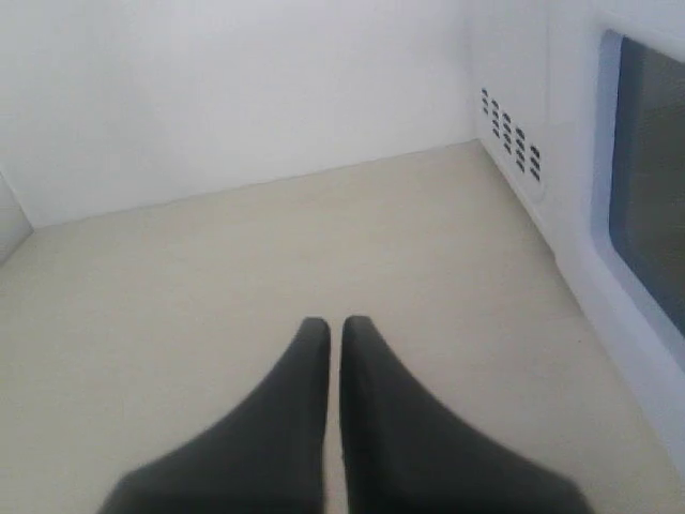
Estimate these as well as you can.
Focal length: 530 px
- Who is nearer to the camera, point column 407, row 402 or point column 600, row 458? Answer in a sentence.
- I'd say point column 407, row 402.
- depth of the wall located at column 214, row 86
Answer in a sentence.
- Its depth is about 0.565 m.
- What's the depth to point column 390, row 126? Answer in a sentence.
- It's about 0.600 m away.
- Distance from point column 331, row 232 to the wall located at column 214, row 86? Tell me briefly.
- Somewhere around 0.202 m.
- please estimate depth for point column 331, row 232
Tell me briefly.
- Close to 0.539 m.
